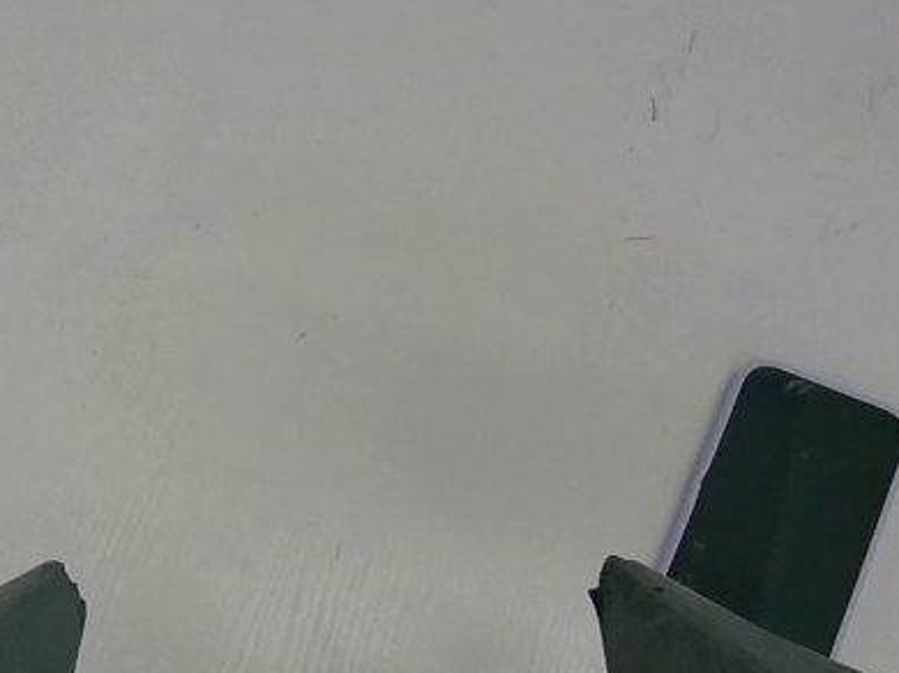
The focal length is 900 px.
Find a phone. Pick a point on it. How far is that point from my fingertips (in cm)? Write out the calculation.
Where the fingertips would meet: pixel (337, 577), depth: about 14.9 cm
Phone: pixel (775, 533), depth: about 36.0 cm
Forward = object depth - fingertip depth = 36.0 - 14.9 = 21.1 cm
Right of the fingertips: about 17.4 cm
Down from the fingertips: about 0.8 cm
Straight-line distance = sqrt(forward^2 + right^2 + down^2) = sqrt(21.1^2 + 17.4^2 + 0.8^2) = 27.4 cm
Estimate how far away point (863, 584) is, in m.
0.361
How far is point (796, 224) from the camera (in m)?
0.398
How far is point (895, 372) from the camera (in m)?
0.380
